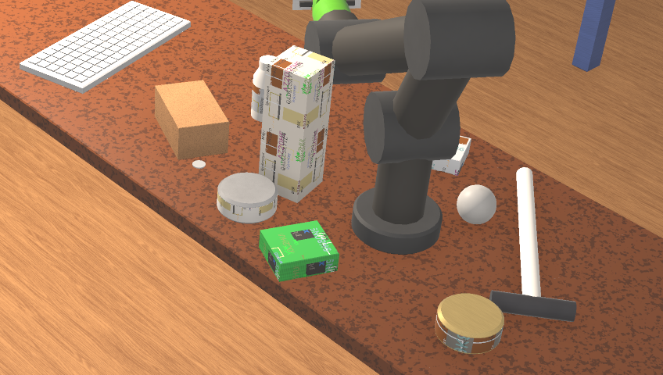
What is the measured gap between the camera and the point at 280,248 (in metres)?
1.615

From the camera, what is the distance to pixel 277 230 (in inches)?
64.87

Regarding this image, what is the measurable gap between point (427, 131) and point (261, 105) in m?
0.420

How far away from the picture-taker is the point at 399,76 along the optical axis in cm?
344.8

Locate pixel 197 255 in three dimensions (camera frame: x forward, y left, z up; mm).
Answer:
(2687, 296, -149)

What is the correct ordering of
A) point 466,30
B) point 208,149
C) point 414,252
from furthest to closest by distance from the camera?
1. point 208,149
2. point 414,252
3. point 466,30

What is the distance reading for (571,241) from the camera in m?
1.742

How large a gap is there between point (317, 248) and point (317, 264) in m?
0.022

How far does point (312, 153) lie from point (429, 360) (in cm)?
38.2

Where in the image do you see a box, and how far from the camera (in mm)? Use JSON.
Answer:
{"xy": [295, 121], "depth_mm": 1687}

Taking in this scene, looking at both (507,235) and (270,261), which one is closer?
(270,261)

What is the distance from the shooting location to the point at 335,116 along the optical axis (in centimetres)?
196.7

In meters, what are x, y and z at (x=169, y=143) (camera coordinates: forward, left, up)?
(1.855, 0.247, 0.067)

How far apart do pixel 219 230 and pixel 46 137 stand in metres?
1.456

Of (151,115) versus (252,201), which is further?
(151,115)

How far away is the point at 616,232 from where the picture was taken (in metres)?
1.770

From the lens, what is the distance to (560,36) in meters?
3.753

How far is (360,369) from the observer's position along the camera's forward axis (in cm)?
242.9
